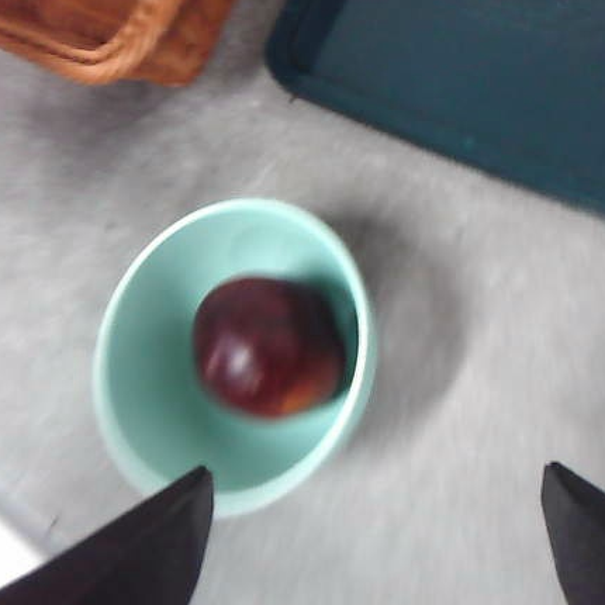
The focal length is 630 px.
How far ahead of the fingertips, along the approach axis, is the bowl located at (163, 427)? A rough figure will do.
Looks like 13cm.
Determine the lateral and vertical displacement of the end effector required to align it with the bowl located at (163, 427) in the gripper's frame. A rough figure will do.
It's 9cm left and 6cm down.
